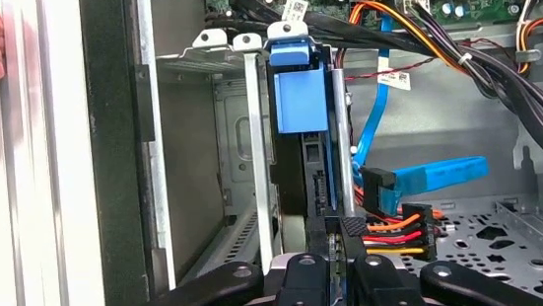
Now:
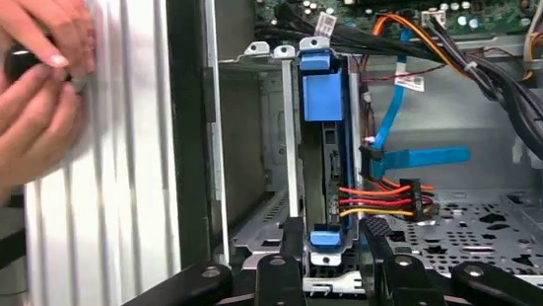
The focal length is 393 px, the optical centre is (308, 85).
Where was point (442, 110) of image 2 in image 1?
[426, 110]
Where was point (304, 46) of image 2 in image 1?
[273, 34]
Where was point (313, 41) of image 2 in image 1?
[286, 27]
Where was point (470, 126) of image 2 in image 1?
[457, 128]
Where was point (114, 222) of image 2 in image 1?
[35, 265]
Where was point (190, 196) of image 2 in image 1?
[121, 246]
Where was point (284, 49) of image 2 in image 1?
[246, 39]
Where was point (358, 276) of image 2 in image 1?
out of view
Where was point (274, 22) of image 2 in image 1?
[229, 13]
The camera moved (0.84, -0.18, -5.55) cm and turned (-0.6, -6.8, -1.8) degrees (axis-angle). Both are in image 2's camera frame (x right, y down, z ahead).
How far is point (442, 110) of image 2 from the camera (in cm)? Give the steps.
In image 1: (426, 110)
Lens distortion: small
Without the rotation = (426, 110) rotated by (0.6, 6.8, 1.8) degrees = (478, 111)
Disparity in x = 478 − 442 = 36 px
Pixels from centre = 478 − 308 = 170 px
Depth = (focal length × move right − pixels from centre × move ahead) / disparity = (393 × 0.84 − 170 × (-5.55)) / 36 = (330.12 − (-943.5)) / 36 = 1273.62 / 36 = 35.4 cm
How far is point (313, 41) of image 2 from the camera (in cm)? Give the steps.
In image 1: (286, 27)
Lens distortion: small
Without the rotation = (286, 27) rotated by (0.6, 6.8, 1.8) degrees = (335, 23)
Disparity in x = 335 − 313 = 22 px
Pixels from centre = 335 − 308 = 27 px
Depth = (focal length × move right − pixels from centre × move ahead) / disparity = (393 × 0.84 − 27 × (-5.55)) / 22 = (330.12 − (-149.85)) / 22 = 479.97 / 22 = 21.8 cm
